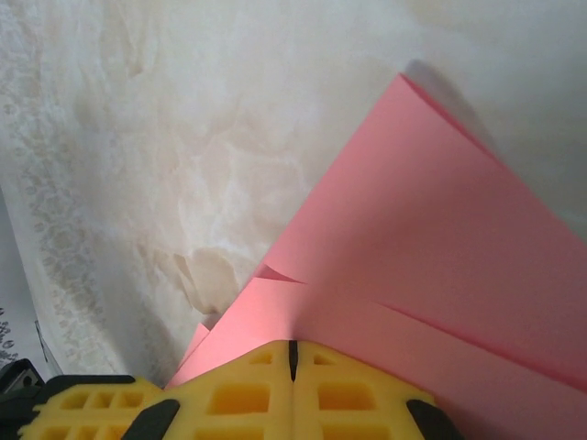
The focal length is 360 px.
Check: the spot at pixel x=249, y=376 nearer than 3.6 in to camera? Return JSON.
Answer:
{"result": true}
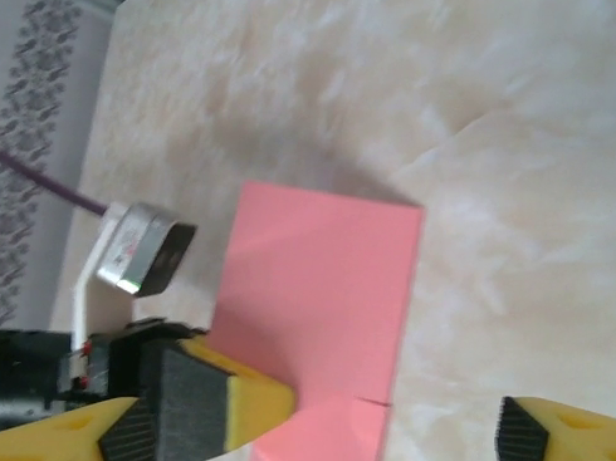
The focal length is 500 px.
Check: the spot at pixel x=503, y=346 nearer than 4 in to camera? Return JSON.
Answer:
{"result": false}
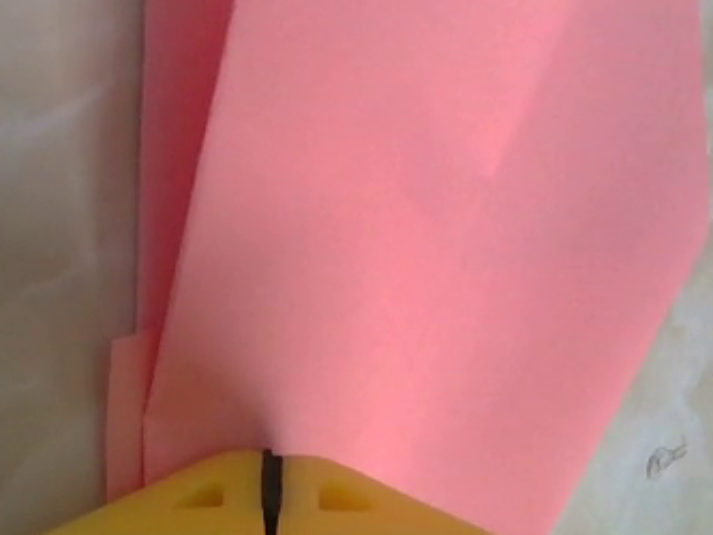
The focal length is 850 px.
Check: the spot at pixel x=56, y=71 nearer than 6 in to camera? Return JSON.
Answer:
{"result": true}
